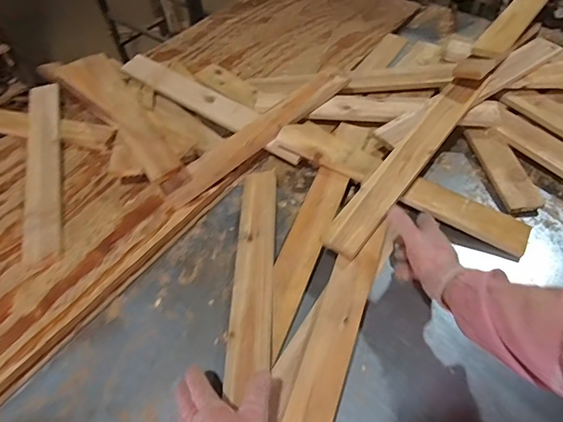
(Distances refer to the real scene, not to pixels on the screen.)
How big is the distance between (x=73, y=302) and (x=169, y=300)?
0.143 meters

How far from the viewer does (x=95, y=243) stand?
690mm

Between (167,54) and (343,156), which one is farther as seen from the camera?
(167,54)

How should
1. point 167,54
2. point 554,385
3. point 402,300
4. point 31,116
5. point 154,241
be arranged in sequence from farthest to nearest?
point 167,54 > point 31,116 > point 154,241 > point 402,300 > point 554,385

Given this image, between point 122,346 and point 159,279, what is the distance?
0.115 m

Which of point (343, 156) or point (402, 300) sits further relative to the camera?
point (343, 156)

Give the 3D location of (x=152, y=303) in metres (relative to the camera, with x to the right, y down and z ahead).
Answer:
(-0.201, 0.143, 0.643)

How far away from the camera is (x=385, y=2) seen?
1.178 m

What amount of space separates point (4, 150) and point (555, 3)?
1270 millimetres

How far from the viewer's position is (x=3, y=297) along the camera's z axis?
627 mm

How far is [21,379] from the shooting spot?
56.6cm

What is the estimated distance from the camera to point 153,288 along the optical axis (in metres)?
0.661

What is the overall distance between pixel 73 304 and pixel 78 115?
46.7 cm

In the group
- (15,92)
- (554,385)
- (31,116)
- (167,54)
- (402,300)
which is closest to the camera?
(554,385)

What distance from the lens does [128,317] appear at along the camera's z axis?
62.7 centimetres

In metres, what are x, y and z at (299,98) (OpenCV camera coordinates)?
(0.036, -0.228, 0.837)

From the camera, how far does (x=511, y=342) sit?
445 mm

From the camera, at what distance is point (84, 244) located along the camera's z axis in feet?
2.257

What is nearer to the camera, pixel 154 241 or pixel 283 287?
pixel 283 287

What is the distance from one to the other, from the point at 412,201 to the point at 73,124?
2.282 ft

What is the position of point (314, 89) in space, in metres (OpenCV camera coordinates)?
(0.068, -0.248, 0.844)

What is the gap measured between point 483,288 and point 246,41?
0.868 m

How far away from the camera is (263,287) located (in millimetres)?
623
